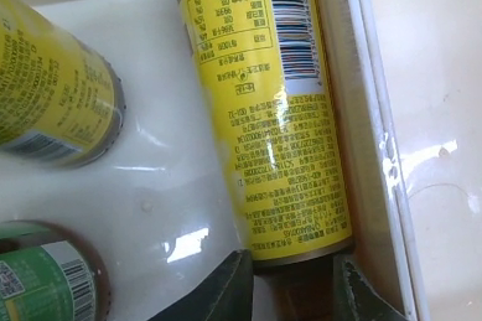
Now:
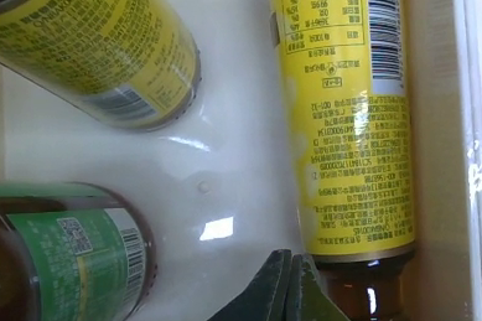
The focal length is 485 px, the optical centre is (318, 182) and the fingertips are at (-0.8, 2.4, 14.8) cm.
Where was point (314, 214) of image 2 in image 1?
[246, 221]
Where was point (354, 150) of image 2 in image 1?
[275, 153]
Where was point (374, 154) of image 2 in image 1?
[296, 155]
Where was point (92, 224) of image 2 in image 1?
[24, 264]
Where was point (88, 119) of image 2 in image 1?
[13, 165]
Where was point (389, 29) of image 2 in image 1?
[299, 28]
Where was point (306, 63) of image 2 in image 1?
[218, 72]
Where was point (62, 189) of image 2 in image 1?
out of view
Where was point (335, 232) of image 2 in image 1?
[266, 237]
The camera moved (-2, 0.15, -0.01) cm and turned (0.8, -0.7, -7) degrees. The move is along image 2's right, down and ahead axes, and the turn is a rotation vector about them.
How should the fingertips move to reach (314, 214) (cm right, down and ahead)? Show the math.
Same point in image 1: (246, 221)
Lens distortion: small
Without the rotation = (246, 221) rotated by (-0.8, 0.7, 7) degrees = (247, 219)
Parallax in x = 247 - 314 = -67 px
Pixels from centre = 247 - 318 = -71 px
Depth = (focal length × move right - pixels from centre × move ahead) / parallax = (485 × (-2) - (-71) × (-0.01)) / (-67) = (-970 - 0.71) / (-67) = -970.71 / (-67) = 14.5 cm
Right of the camera = (x - centre x) × depth / focal length = (314 - 318) × 14.5 / 485 = -0.1 cm
Down from the camera = (y - centre y) × depth / focal length = (214 - 182) × 14.5 / 485 = 1.0 cm
Offset = (right, down, depth) - fingertips = (-0.1, 1.0, 14.5) - (-0.8, 2.4, 14.8) = (0.7, -1.4, -0.3) cm
Would closing now pinch that exact spot? maybe
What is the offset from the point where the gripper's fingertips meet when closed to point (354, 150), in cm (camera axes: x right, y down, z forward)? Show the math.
Same point in image 1: (275, 153)
Lens distortion: small
Without the rotation = (275, 153) rotated by (-0.8, 0.7, 7) degrees = (284, 155)
Parallax in x = 284 - 354 = -70 px
Pixels from centre = 284 - 318 = -34 px
Depth = (focal length × move right - pixels from centre × move ahead) / parallax = (485 × (-2) - (-34) × (-0.01)) / (-70) = (-970 - 0.34) / (-70) = -970.34 / (-70) = 13.9 cm
Right of the camera = (x - centre x) × depth / focal length = (354 - 318) × 13.9 / 485 = 1.0 cm
Down from the camera = (y - centre y) × depth / focal length = (150 - 182) × 13.9 / 485 = -0.9 cm
Offset = (right, down, depth) - fingertips = (1.0, -0.9, 13.9) - (-0.8, 2.4, 14.8) = (1.8, -3.3, -0.9) cm
Would closing now pinch that exact spot? no
